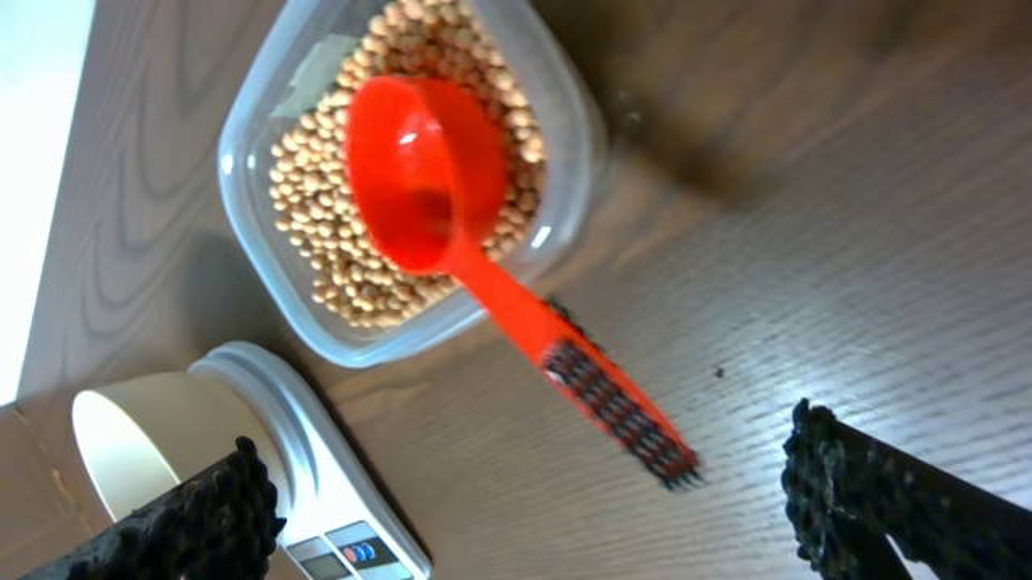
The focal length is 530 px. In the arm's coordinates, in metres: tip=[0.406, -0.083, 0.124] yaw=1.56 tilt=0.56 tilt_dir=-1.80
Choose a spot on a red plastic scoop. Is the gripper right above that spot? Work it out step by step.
Red plastic scoop: at (413, 202)
Going straight down, the gripper lands at: (695, 285)
Offset right in the picture ≈ -0.089 m
Offset up in the picture ≈ 0.033 m
Picture right, in the arm's axes = (cos(yaw), sin(yaw)) = (cos(1.56), sin(1.56)) = (0.011, 1.000)
Picture up, in the arm's axes = (-sin(yaw), cos(yaw)) = (-1.000, 0.011)
Move = offset right × picture right + offset up × picture up = -0.089 × (0.011, 1.000) + 0.033 × (-1.000, 0.011) = (-0.034, -0.089) m
Target = tip + move = (0.406, -0.083) + (-0.034, -0.089) = (0.372, -0.172) m
Length of the move = √((-0.034)² + (-0.089)²) = 0.095 m
Lined up (within 0.02 m)? 0.095 ≥ 0.02, so no
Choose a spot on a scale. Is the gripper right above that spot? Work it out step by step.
Scale: at (345, 538)
Going straight down, the gripper lands at: (695, 285)
Offset right in the picture ≈ -0.221 m
Offset up in the picture ≈ -0.229 m
Picture right, in the arm's axes = (cos(yaw), sin(yaw)) = (cos(1.56), sin(1.56)) = (0.011, 1.000)
Picture up, in the arm's axes = (-sin(yaw), cos(yaw)) = (-1.000, 0.011)
Move = offset right × picture right + offset up × picture up = -0.221 × (0.011, 1.000) + (-0.229) × (-1.000, 0.011) = (0.227, -0.224) m
Target = tip + move = (0.406, -0.083) + (0.227, -0.224) = (0.633, -0.307) m
Length of the move = √(0.227² + (-0.224)²) = 0.319 m
Lined up (within 0.02 m)? 0.319 ≥ 0.02, so no
